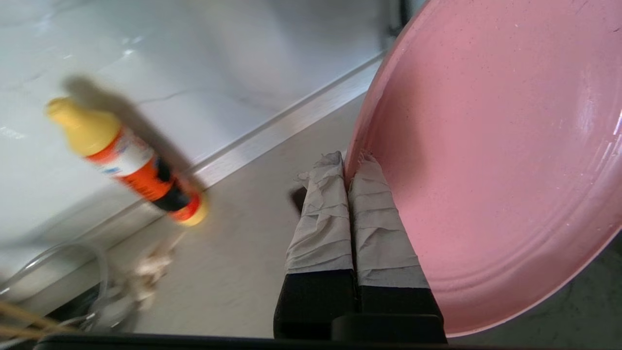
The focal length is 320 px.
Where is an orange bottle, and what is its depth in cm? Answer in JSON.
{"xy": [100, 139], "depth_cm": 34.4}
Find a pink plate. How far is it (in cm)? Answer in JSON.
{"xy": [489, 129], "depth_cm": 15.9}
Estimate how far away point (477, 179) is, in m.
0.169
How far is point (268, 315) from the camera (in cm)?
40.4
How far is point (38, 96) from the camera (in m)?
0.350
